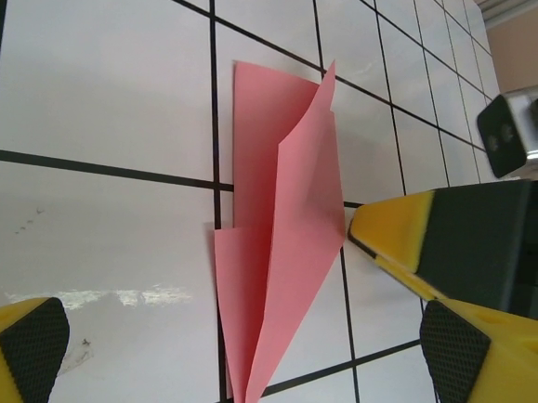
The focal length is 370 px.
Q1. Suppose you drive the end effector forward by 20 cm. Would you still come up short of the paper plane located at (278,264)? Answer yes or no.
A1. No.

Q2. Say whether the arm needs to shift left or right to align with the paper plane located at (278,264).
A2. Right.

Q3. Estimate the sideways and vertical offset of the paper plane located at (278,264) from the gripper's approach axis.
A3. 2.0 cm right, then 5.7 cm down.

